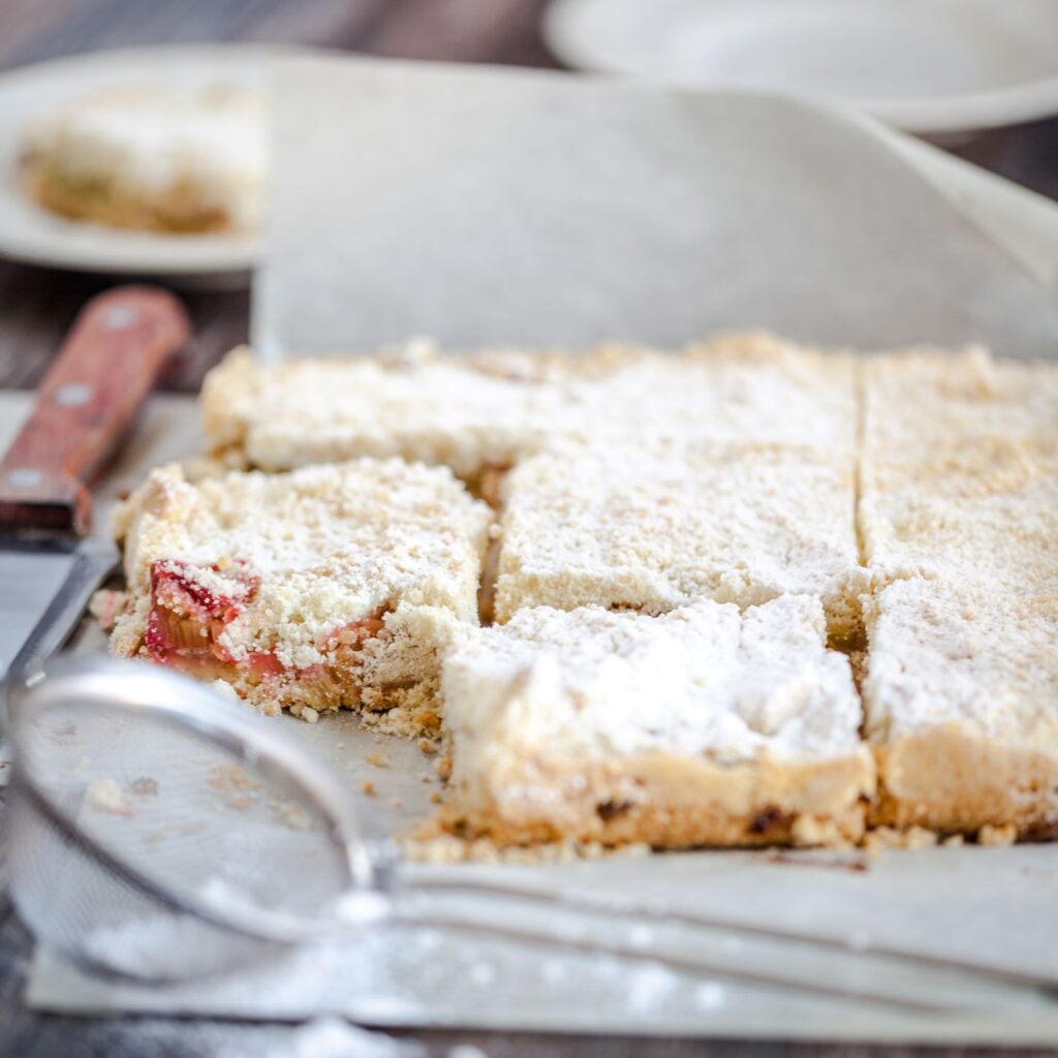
Compute the norm of the vector from the cake square at pixel (655, 729) to the point at (954, 642). Roughly is fine. Answer: approx. 56 millimeters
does the cake square at pixel (655, 729) sit further than 200 millimeters away from the lens
Reply YES or NO. Answer: YES
What is the true 3D distance from the point at (487, 706) to the point at (533, 336)? Roughly is fine. Answer: approx. 187 millimeters
Given 470 millimeters, is the point at (487, 706) nearer the camera than that? Reply YES or NO. Answer: YES
What's nearer the camera in this picture, the point at (533, 336) or the point at (954, 642)? Answer: the point at (954, 642)
How far away from the viewer does the point at (656, 837) sit? Roughly is fine. Answer: approx. 352 millimeters
